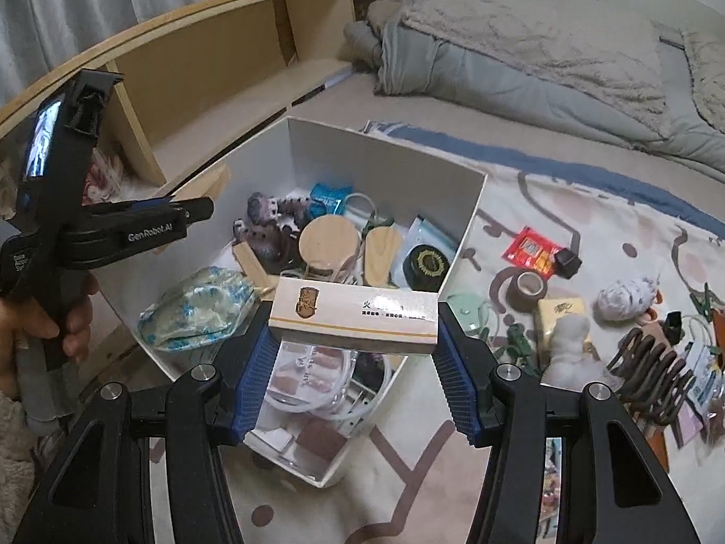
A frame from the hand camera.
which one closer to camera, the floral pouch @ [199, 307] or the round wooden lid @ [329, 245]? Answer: The floral pouch.
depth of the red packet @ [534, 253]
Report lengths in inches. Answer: 13.8 in.
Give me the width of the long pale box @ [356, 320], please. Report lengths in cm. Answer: 2.1 cm.
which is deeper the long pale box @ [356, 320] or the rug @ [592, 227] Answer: The rug.
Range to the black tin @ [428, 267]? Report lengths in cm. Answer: 32.3 cm.
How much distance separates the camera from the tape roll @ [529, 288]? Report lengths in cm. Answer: 29.9 cm.
